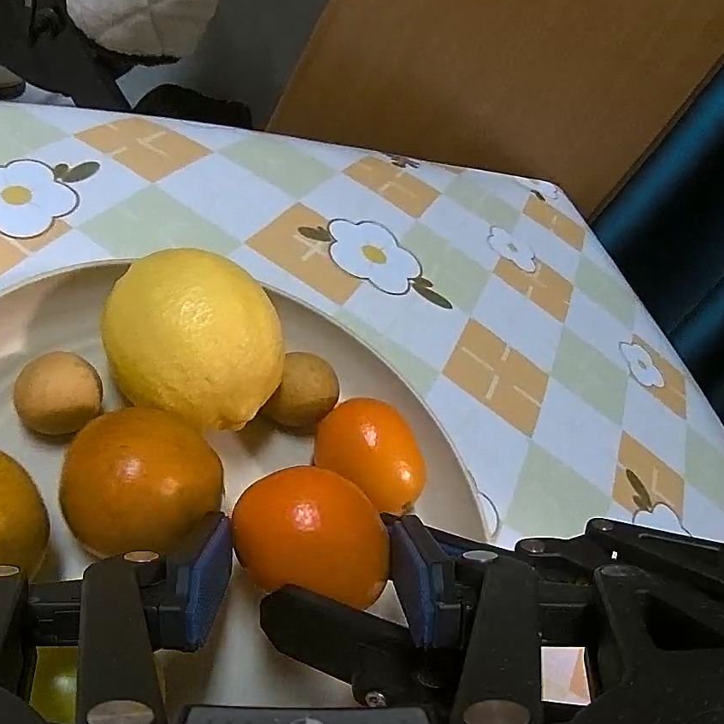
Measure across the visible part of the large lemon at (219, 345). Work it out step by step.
Real size: about 5.7 cm
Edges: (106, 304), (282, 368)
Size in the image = sqrt((282 - 106)^2 + (368 - 304)^2) = 187 px
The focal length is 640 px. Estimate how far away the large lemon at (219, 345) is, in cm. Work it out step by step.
Distance = focal length * real size / size in the image = 640 * 5.7 / 187 = 19.5 cm
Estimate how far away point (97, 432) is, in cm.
16.2
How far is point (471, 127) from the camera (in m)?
0.52
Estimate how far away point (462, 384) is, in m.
0.29
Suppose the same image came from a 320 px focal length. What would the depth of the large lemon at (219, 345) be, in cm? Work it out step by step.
Distance = focal length * real size / size in the image = 320 * 5.7 / 187 = 9.8 cm
